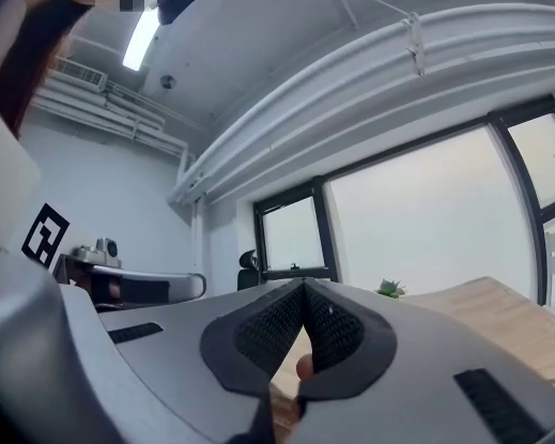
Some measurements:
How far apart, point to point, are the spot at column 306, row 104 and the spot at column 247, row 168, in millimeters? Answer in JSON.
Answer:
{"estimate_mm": 976}
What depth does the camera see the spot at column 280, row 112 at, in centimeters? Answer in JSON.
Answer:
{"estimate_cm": 99.2}
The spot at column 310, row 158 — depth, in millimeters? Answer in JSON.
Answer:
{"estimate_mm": 1245}
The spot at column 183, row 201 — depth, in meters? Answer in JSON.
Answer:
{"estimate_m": 2.337}
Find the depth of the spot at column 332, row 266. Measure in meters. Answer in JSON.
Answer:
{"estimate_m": 1.315}
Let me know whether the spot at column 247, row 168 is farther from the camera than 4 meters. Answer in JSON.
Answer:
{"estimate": false}
